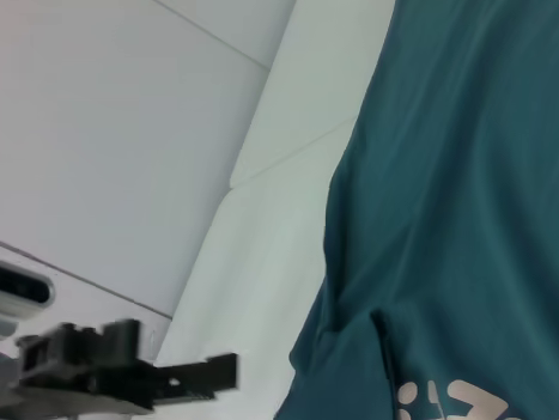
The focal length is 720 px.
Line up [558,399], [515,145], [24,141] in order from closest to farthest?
[558,399] → [515,145] → [24,141]

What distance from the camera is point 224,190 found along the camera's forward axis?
0.999 metres

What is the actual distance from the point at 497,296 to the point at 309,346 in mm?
175

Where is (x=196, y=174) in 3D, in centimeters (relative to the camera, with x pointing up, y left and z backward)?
(4.9, 11.2, -98.8)

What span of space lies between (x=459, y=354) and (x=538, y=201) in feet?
0.306

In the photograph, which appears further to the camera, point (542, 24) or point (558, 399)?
point (542, 24)

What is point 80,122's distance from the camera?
0.932 metres

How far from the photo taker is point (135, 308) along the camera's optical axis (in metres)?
0.924

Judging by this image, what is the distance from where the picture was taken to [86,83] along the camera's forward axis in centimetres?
94.5

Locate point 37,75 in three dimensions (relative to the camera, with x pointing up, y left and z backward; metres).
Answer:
(0.168, 0.302, -0.919)

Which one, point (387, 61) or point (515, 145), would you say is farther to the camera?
point (387, 61)

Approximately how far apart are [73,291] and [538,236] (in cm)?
65.1

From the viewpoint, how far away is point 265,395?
585 mm

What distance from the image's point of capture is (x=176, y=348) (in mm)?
855

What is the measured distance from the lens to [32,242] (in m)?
0.883

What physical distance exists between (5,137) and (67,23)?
0.173m

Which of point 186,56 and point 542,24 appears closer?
point 542,24

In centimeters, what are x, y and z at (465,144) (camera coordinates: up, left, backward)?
(4.4, -12.3, -47.9)

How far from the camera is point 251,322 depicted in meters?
0.681

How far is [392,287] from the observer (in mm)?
468

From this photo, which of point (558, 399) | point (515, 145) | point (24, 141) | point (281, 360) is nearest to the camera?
point (558, 399)

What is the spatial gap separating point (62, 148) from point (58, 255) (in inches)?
5.28

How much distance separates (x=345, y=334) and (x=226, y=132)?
1.944ft
